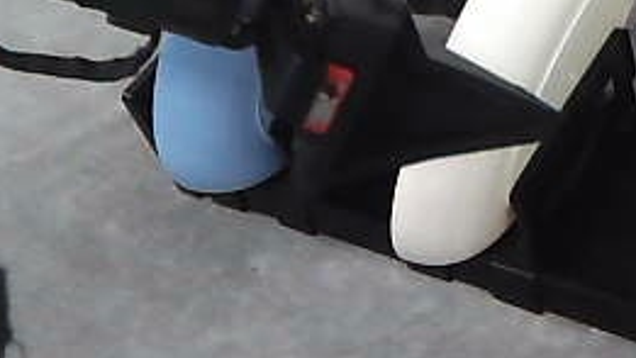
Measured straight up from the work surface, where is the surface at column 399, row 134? 0.178 meters
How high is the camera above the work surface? 0.415 meters
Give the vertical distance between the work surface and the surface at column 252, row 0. 0.230 meters
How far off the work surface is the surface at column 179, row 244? 0.000 meters
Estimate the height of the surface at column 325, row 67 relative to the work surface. 0.212 meters
